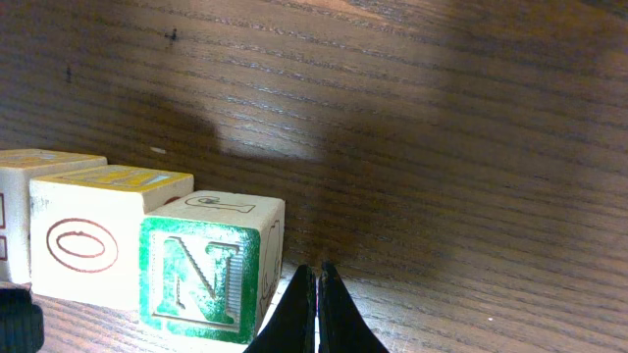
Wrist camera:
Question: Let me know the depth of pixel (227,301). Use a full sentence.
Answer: From the lens, pixel (227,301) is about 2.9 in away.

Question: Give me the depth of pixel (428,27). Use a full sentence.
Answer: Along the camera's viewing axis, pixel (428,27) is 3.5 in out.

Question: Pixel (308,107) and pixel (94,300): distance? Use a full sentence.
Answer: Pixel (308,107) and pixel (94,300) sit about 3.0 in from each other.

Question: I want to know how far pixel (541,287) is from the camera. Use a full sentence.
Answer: The camera is separated from pixel (541,287) by 3.7 in.

